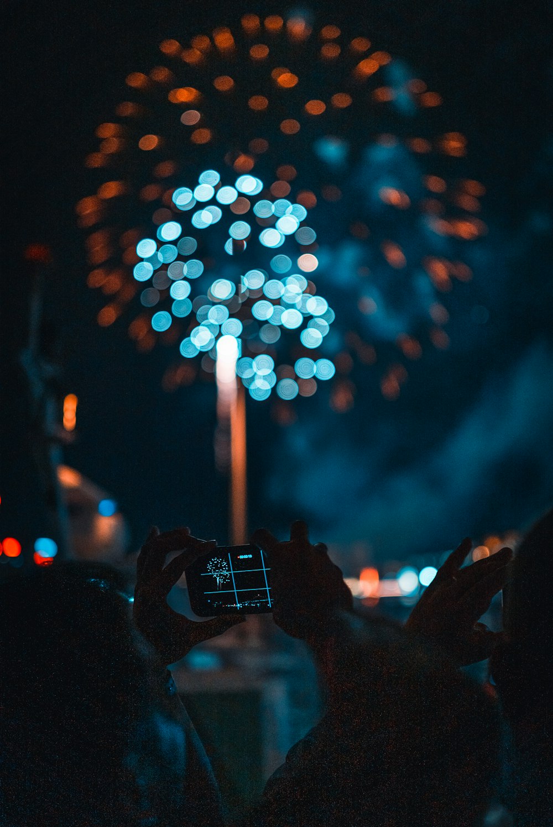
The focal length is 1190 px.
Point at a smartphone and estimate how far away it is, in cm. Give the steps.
Position in the image: (229, 582)
Edge pixels: (188, 587), (268, 577)
Apparent size = sqrt((268 - 188)**2 + (587 - 577)**2) = 81 px
Actual size ~ 10.5 cm
Distance = focal length * actual size / apparent size = 1190 * 10.5 / 81 = 154.3 cm
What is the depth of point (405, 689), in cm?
134.3
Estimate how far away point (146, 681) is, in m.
1.376
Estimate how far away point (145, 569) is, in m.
1.436
